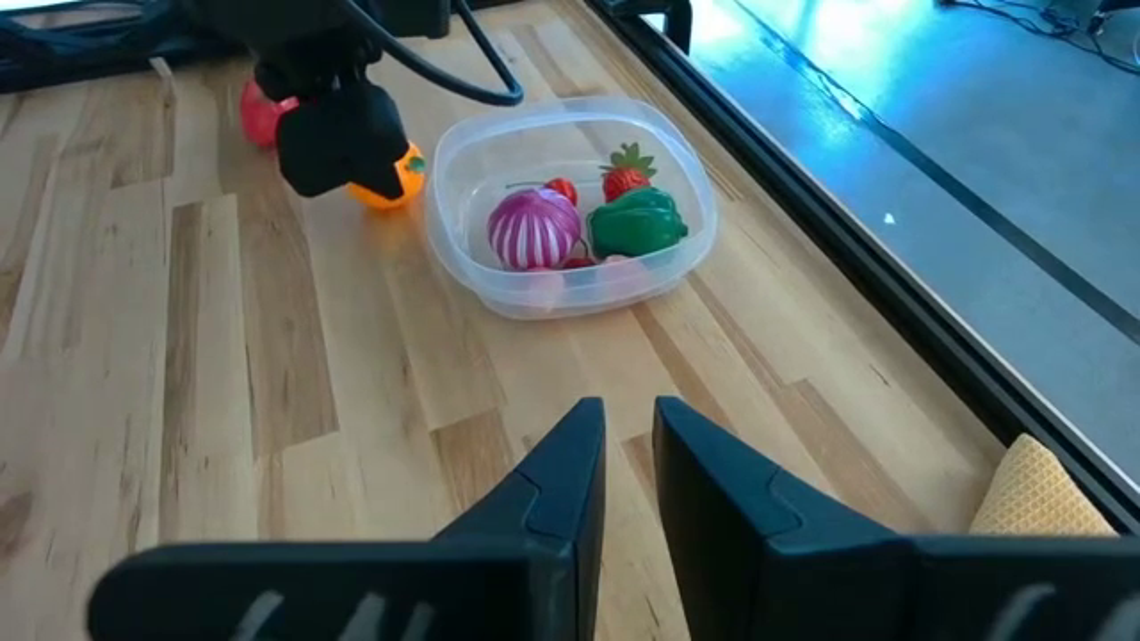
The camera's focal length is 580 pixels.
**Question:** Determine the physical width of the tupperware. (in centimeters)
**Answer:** 17.7

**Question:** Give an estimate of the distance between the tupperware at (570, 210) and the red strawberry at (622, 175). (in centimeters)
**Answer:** 4.9

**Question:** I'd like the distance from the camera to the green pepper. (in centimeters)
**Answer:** 34.6

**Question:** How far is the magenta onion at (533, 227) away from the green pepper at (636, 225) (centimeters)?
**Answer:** 6.1

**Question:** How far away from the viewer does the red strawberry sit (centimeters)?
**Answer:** 38.1

